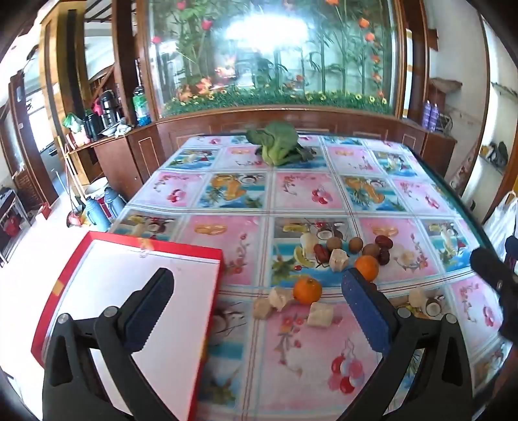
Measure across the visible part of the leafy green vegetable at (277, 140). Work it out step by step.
True size ≈ 10.2 cm
Endpoints: (271, 121), (286, 164)
Size in the image = √((286 - 271)² + (164 - 121)²) = 46 px
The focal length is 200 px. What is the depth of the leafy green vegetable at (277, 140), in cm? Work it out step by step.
Distance from the camera = focal length × true size / size in the image = 200 × 10.2 / 46 = 44.3 cm
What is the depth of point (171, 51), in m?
0.897
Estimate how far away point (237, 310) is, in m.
0.201
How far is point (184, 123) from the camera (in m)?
1.171
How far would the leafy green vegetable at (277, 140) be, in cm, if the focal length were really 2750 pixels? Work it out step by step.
Distance from the camera = focal length × true size / size in the image = 2750 × 10.2 / 46 = 609.8 cm
